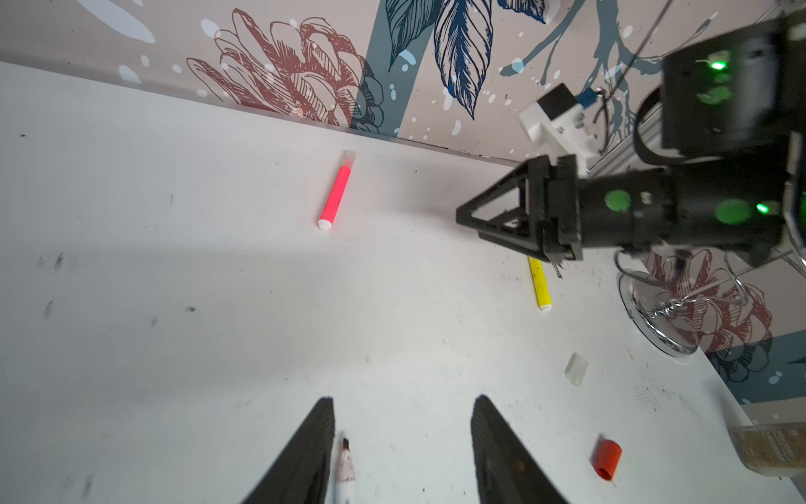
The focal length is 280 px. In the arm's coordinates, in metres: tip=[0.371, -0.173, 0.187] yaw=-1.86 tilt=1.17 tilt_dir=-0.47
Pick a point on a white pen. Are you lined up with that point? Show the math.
White pen: at (345, 471)
Spot straight below the gripper: (313, 450)
Offset right in the image ~ 0.025 m
Offset up in the image ~ -0.013 m
Image right, in the arm's axes = (cos(yaw), sin(yaw)) = (cos(-1.86), sin(-1.86)) = (-0.285, -0.958)
Image up, in the arm's axes = (-sin(yaw), cos(yaw)) = (0.958, -0.285)
Move = offset right * image right + offset up * image up = 0.025 * (-0.285, -0.958) + (-0.013) * (0.958, -0.285) = (-0.020, -0.020) m
Goal = tip + move = (0.371, -0.173) + (-0.020, -0.020) = (0.351, -0.193) m
Distance to move = sqrt((-0.020)**2 + (-0.020)**2) = 0.028 m
Lined up (within 0.02 m)? 0.028 >= 0.02, so no
